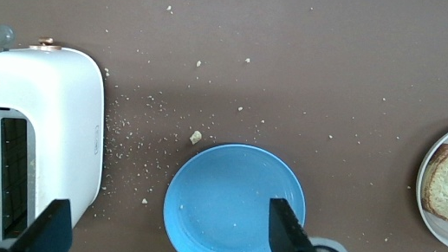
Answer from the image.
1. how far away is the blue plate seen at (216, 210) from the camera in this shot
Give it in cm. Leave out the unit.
48.5
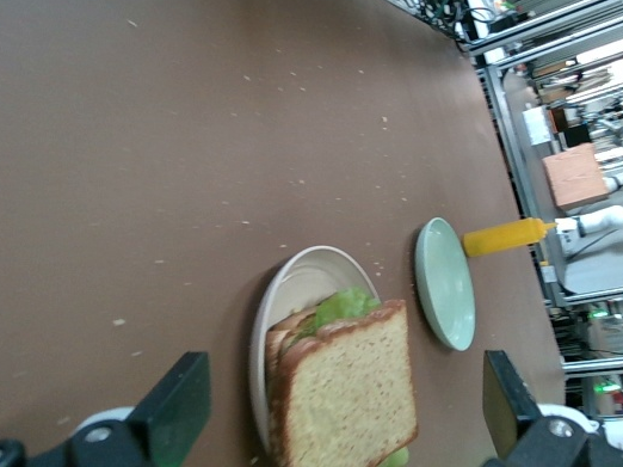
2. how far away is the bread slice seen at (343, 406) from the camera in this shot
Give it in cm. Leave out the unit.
32.7
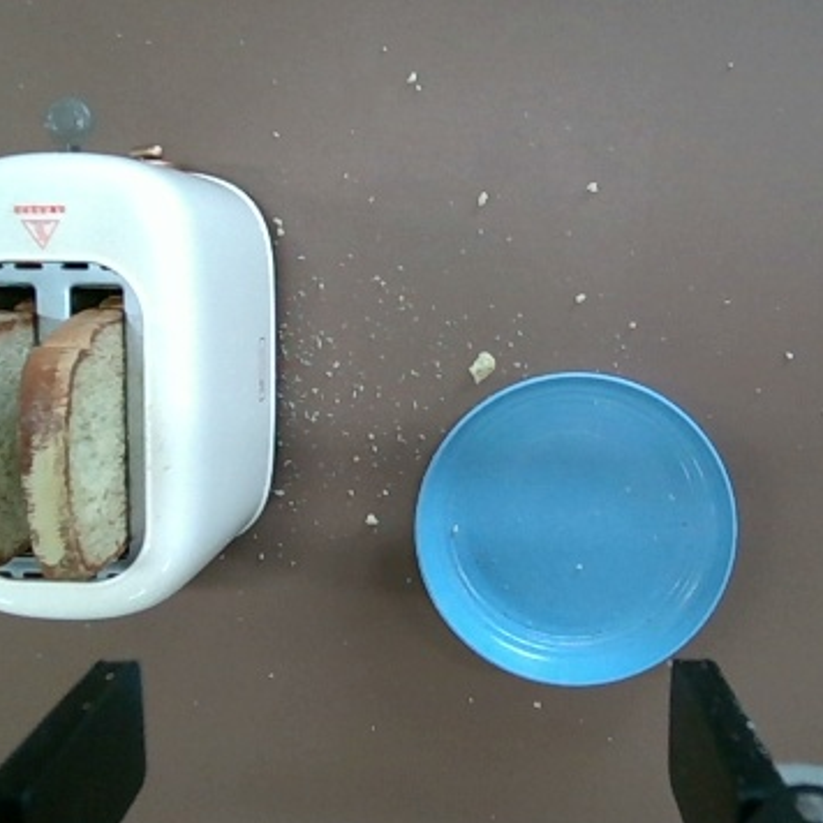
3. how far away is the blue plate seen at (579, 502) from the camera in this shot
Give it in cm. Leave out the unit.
56.6
